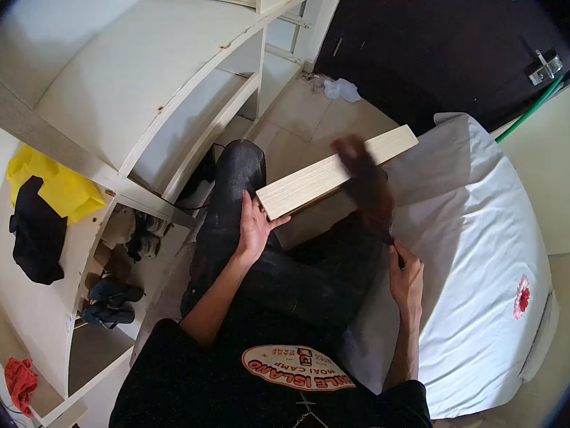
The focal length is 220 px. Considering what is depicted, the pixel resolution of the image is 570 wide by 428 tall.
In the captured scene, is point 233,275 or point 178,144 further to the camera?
point 178,144

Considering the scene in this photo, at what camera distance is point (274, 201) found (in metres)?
0.41

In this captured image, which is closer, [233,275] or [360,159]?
[233,275]

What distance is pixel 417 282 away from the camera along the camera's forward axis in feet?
1.04

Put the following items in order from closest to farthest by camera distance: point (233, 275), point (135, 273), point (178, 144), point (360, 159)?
point (233, 275) < point (360, 159) < point (178, 144) < point (135, 273)

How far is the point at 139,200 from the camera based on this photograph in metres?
0.36

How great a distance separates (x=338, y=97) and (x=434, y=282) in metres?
1.01

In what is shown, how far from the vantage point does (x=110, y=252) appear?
59.4 cm

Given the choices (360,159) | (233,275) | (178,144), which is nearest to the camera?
(233,275)

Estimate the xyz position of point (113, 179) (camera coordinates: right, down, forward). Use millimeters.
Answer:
(-263, -54, 260)

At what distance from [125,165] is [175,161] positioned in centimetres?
27.2

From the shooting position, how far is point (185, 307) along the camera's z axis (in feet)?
1.30

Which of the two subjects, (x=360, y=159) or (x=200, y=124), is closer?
(x=360, y=159)

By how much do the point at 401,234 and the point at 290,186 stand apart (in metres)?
0.37

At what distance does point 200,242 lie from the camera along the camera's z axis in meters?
0.43

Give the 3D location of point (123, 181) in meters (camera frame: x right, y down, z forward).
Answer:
(-0.263, -0.054, 0.285)

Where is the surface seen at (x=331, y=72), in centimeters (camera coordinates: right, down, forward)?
(27.4, -80.7, 104.8)

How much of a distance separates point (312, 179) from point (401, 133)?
30.0 centimetres

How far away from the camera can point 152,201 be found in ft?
1.35

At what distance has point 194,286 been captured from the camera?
0.41m

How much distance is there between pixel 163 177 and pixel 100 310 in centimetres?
58.0

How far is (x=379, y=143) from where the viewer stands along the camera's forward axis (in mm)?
468

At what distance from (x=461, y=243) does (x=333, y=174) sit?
1.155 ft
